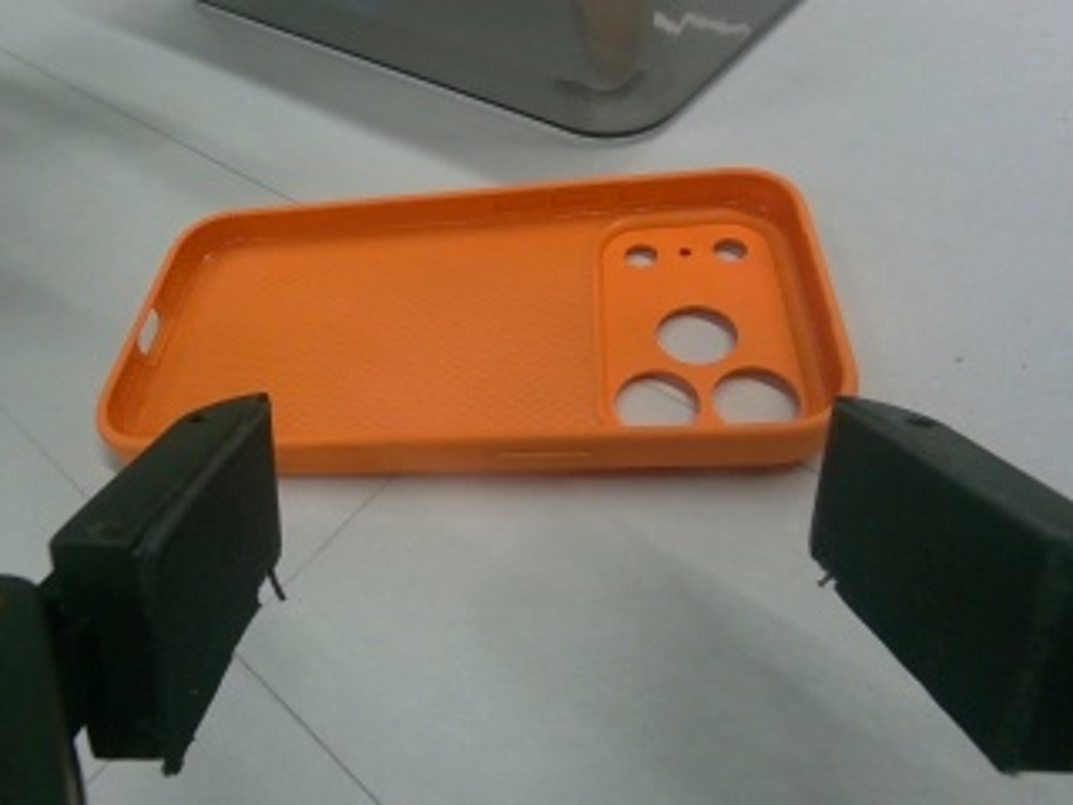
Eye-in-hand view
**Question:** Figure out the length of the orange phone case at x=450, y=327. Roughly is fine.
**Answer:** 16 centimeters.

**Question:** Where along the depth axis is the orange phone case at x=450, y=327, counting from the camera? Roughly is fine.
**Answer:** 17 centimeters.

